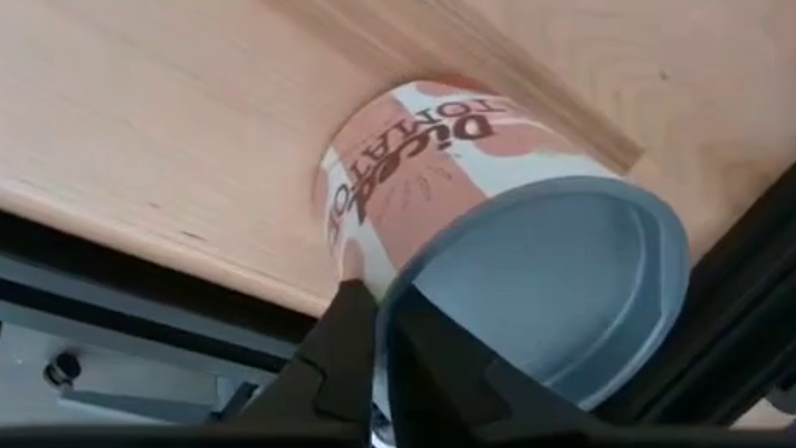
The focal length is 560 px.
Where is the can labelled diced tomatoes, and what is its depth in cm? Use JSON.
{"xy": [471, 193], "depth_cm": 9.5}
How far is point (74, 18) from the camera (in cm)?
10.9
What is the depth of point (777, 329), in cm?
20.8
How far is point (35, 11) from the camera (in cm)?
10.7
